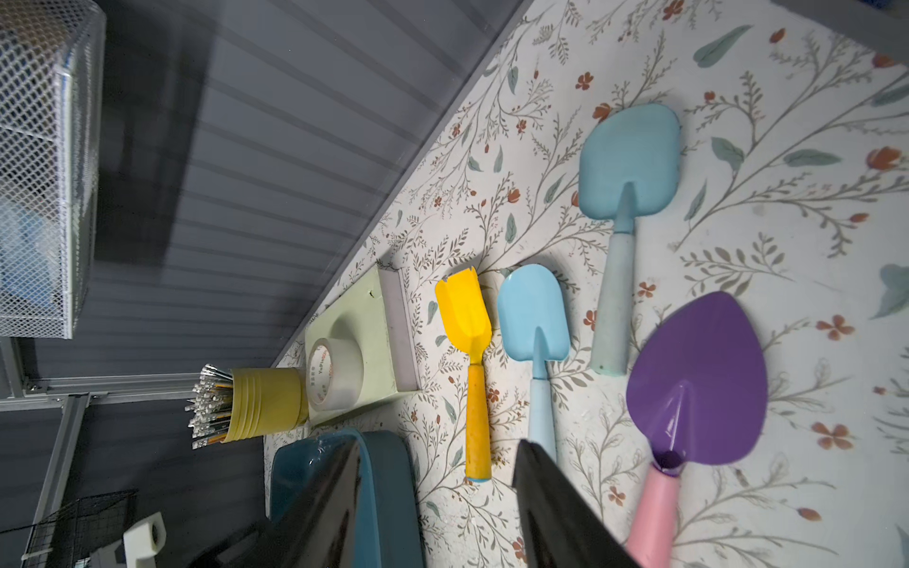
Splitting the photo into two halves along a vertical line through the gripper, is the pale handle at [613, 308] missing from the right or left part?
left

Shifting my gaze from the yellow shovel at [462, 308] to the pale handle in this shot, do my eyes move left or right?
right

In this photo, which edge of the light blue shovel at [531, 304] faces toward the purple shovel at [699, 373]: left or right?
right

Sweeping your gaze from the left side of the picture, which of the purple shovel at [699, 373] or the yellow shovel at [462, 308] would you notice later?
the purple shovel

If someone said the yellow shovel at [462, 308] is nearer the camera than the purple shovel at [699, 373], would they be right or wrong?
wrong

